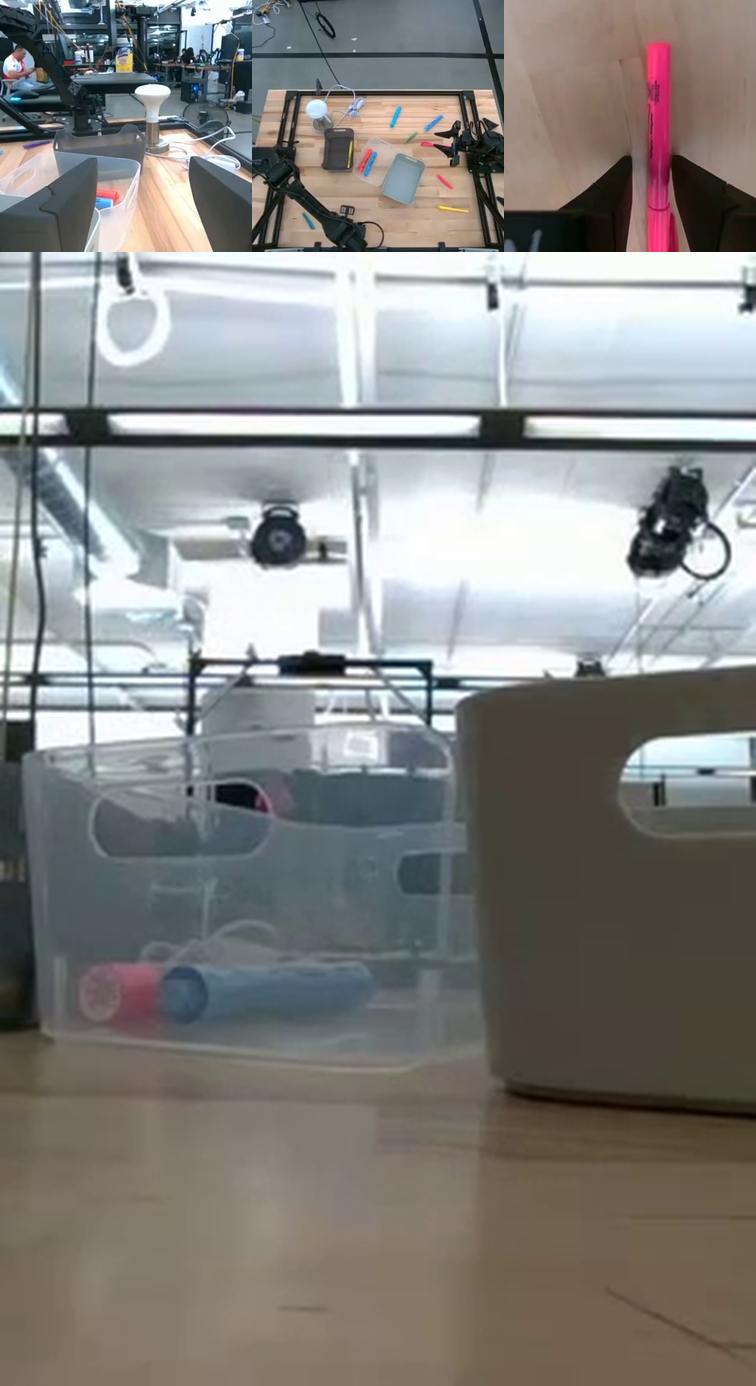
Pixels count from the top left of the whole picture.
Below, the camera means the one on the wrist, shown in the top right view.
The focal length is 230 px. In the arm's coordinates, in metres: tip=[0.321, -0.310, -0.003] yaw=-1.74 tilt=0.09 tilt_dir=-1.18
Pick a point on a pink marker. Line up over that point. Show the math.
Pink marker: at (657, 105)
Spot straight below the gripper: (654, 167)
Offset right in the image ≈ 0.000 m
Offset up in the image ≈ 0.031 m
Image right, in the arm's axes = (cos(yaw), sin(yaw)) = (cos(-1.74), sin(-1.74)) = (-0.168, -0.986)
Image up, in the arm's axes = (-sin(yaw), cos(yaw)) = (0.986, -0.168)
Move = offset right × image right + offset up × image up = 0.000 × (-0.168, -0.986) + 0.031 × (0.986, -0.168) = (0.031, -0.005) m
Goal = tip + move = (0.321, -0.310) + (0.031, -0.005) = (0.352, -0.315) m
Distance to move = √(0.031² + (-0.005)²) = 0.031 m
Already lined up (within 0.02 m)? 0.031 ≥ 0.02, so no
